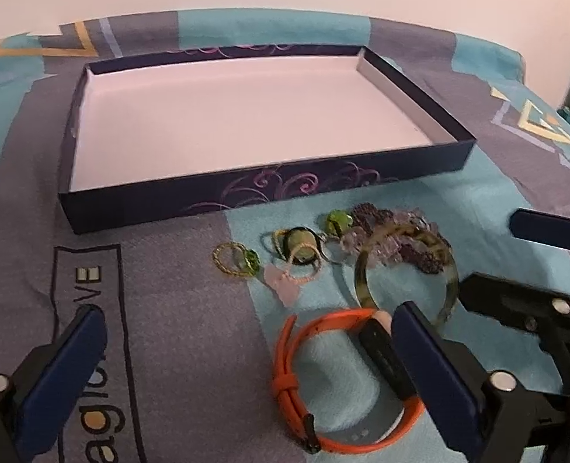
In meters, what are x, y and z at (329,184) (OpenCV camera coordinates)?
(0.028, -0.029, 0.225)

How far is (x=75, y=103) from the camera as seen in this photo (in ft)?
0.73

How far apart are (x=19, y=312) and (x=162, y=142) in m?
0.15

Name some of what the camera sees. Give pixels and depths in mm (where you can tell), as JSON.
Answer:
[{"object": "green-brown bangle", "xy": [367, 274]}, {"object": "shallow navy box", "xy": [268, 198], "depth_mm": 210}, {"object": "orange watch band", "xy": [291, 373]}]

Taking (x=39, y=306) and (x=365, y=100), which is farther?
(x=365, y=100)

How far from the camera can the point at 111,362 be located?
0.457 ft

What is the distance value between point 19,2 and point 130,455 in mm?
455

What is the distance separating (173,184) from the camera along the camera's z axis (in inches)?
7.00

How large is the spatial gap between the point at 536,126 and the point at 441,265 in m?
0.33

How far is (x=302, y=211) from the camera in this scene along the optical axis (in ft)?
0.71

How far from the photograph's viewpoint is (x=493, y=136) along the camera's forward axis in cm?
32.7

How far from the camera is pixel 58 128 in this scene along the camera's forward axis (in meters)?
0.24

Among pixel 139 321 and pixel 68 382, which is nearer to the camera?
pixel 68 382

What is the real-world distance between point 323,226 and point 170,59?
21.7 centimetres

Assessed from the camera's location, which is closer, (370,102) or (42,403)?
(42,403)

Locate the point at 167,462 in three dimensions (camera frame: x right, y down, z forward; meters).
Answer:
(-0.043, 0.093, 0.116)

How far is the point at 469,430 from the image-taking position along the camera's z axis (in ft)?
0.20

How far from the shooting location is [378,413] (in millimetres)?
143
